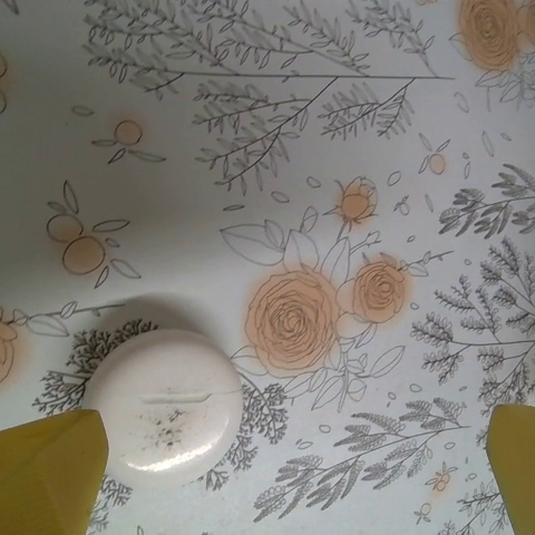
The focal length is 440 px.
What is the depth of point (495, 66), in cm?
21.2
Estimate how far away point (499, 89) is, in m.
0.214
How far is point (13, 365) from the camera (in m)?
0.130
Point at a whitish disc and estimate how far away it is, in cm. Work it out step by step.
Position in the image: (163, 407)
Opposite edges: (139, 334), (196, 477)
Size in the image = sqrt((196 - 139)**2 + (477 - 334)**2) = 154 px
Physical size ~ 4.8 cm
Distance from the camera = focal length * physical size / size in the image = 440 * 4.8 / 154 = 13.7 cm
